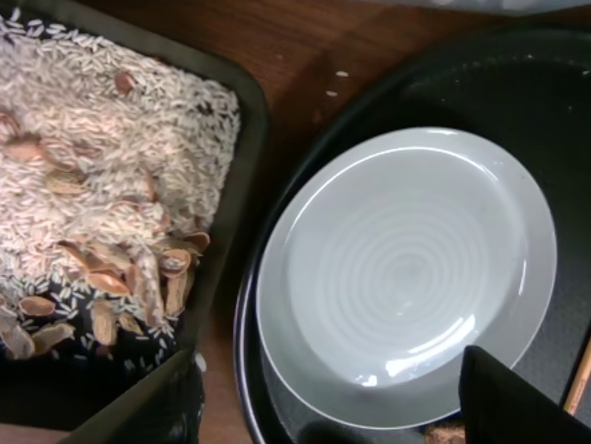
Query: How do point (x=571, y=126) and point (x=253, y=65) compare, which is closer to the camera?
Result: Point (x=253, y=65).
Query: How do point (x=224, y=146) and point (x=590, y=415) compare, which is closer to the camera?
Result: Point (x=224, y=146).
Query: How do point (x=322, y=240) and point (x=62, y=95) compare, which is closer to the camera?
Result: Point (x=62, y=95).
